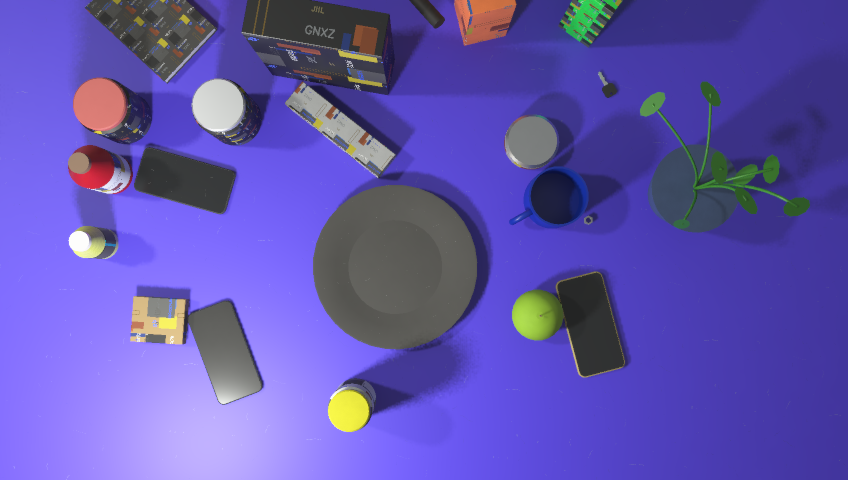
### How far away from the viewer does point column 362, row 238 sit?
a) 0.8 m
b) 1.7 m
b

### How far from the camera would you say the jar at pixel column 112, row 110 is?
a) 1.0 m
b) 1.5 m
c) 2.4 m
b

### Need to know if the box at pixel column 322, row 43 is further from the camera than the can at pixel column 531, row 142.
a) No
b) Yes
a

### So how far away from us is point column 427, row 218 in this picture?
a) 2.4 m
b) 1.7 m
b

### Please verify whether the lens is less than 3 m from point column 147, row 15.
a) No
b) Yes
b

